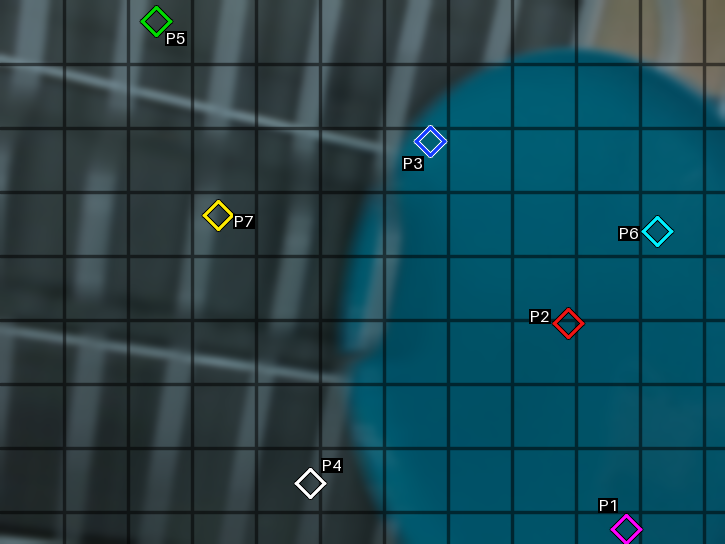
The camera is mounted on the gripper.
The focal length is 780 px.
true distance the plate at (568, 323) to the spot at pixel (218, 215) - 14 centimetres
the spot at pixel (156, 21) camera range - 28 centimetres
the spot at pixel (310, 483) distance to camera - 32 centimetres
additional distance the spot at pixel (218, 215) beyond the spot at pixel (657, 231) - 9 centimetres
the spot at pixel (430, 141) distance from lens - 27 centimetres
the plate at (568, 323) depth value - 23 centimetres
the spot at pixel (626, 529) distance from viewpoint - 21 centimetres
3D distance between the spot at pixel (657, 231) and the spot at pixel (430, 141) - 9 centimetres
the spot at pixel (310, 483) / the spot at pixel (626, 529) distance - 14 centimetres
